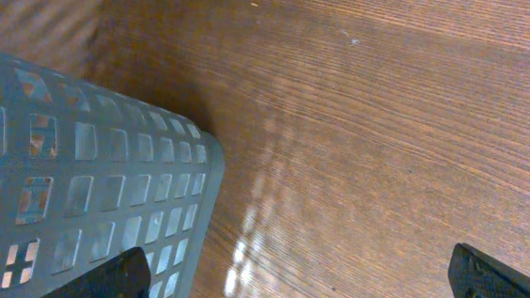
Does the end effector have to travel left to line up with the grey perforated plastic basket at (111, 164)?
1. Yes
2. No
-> 1.
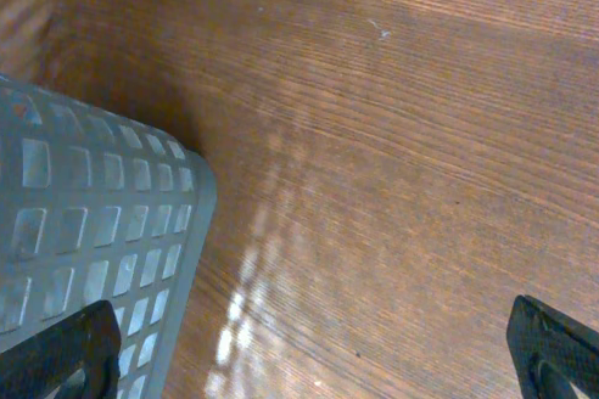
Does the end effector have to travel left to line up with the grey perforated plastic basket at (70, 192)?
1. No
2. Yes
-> 2.
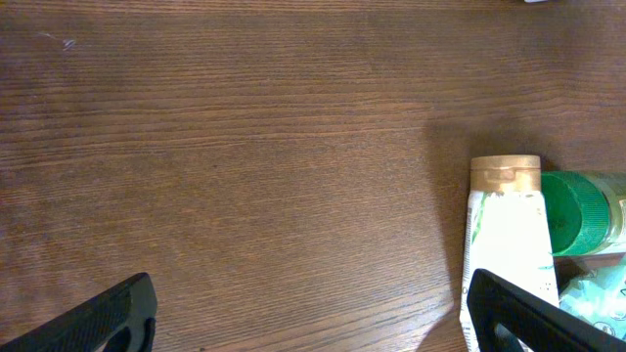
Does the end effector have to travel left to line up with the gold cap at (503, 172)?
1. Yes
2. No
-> 2.
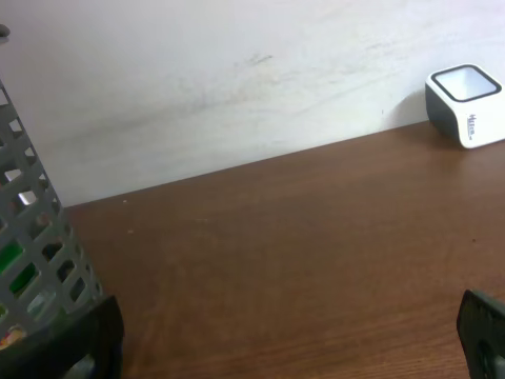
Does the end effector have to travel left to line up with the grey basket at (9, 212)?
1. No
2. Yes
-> 2.
